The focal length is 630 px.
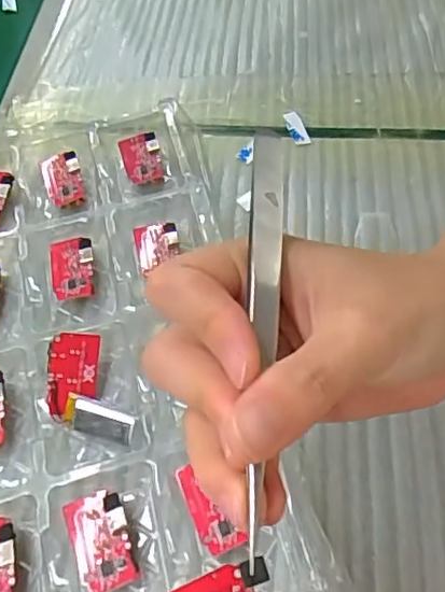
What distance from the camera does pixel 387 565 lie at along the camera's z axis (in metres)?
0.244

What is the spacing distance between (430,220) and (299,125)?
0.340 ft

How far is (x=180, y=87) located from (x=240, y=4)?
0.331 feet

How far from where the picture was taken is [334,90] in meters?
0.391

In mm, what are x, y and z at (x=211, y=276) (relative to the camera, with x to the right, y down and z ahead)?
(-3, -6, 176)

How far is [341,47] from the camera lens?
413 millimetres

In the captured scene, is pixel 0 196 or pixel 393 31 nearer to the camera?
pixel 0 196

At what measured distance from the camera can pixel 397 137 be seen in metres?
0.368

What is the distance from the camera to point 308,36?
1.375ft

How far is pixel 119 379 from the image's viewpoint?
0.297 m

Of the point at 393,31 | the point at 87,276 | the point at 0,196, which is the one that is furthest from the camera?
the point at 393,31

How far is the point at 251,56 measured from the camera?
16.20 inches

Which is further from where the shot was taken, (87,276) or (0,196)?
(0,196)

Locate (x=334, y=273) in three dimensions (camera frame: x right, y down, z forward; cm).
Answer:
(3.4, -0.7, 18.8)

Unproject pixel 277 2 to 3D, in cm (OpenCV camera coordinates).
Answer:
(4.1, -21.9, 45.1)

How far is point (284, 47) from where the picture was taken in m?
0.412

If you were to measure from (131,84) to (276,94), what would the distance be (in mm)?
96

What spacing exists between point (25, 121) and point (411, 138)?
24.2 centimetres

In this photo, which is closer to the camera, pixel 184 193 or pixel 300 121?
pixel 184 193

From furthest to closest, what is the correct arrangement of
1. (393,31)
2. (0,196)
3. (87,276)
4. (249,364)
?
(393,31), (0,196), (87,276), (249,364)

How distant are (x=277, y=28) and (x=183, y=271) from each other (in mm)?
313

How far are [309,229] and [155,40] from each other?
199 millimetres

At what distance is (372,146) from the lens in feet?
1.203
